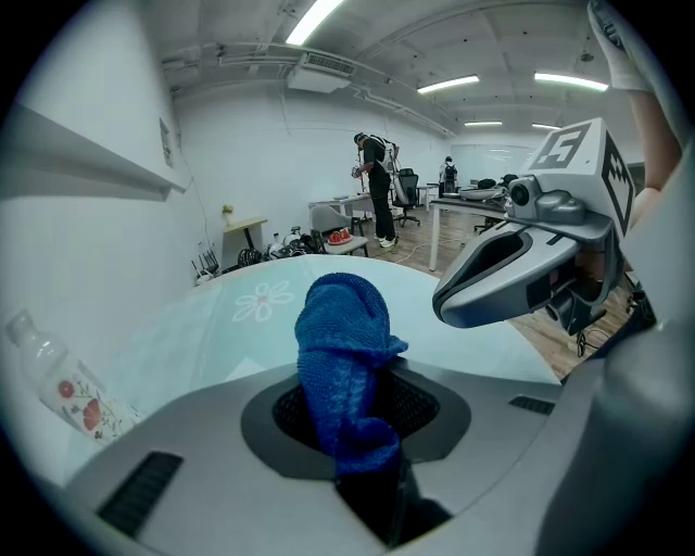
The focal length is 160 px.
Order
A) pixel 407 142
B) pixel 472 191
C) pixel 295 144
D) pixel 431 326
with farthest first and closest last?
pixel 407 142 > pixel 295 144 > pixel 472 191 > pixel 431 326

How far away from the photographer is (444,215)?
12.656 feet

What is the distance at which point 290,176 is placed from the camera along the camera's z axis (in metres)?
2.42

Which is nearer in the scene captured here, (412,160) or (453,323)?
(453,323)

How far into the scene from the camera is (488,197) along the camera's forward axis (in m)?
1.11

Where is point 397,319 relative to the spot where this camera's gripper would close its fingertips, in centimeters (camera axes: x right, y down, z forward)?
(7.5, 1.8, 15.4)

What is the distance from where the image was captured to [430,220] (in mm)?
3442

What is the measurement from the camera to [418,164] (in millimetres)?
4026

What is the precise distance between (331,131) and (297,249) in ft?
8.41

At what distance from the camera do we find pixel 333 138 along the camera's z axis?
2578 millimetres

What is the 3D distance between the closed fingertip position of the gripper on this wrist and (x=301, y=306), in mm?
236

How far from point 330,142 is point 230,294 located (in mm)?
3382

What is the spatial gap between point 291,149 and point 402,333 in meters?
3.19

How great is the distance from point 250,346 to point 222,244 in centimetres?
265.3

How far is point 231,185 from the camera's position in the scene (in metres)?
1.95

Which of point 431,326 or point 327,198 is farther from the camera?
point 327,198

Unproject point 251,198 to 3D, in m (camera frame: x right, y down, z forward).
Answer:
(-1.502, -1.224, 2.189)

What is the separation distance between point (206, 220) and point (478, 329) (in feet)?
9.71

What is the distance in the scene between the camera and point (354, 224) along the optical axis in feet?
5.47

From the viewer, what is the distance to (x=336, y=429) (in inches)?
2.05

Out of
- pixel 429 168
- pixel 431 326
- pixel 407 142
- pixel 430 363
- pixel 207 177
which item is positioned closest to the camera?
pixel 430 363

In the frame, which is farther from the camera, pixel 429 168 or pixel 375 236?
pixel 429 168

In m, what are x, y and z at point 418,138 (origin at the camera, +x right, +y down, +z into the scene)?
(2.047, -4.059, 3.743)

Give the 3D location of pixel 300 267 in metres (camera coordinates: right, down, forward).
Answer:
(-0.143, -0.028, 0.477)

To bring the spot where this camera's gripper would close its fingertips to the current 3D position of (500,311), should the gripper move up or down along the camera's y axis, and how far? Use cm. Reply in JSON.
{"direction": "up", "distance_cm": 3.2}

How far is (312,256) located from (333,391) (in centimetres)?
50.5

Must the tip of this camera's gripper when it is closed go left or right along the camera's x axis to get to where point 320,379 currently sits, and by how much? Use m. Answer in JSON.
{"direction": "left", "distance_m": 0.020}
